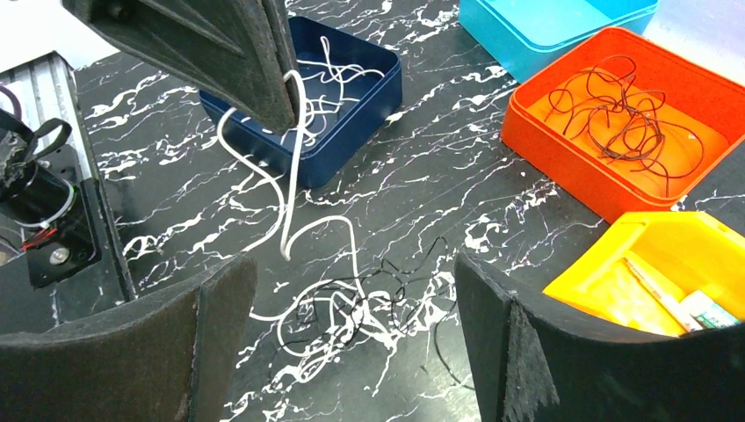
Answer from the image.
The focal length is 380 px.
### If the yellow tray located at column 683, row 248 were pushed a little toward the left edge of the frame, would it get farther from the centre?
no

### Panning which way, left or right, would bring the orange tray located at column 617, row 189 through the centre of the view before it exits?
right

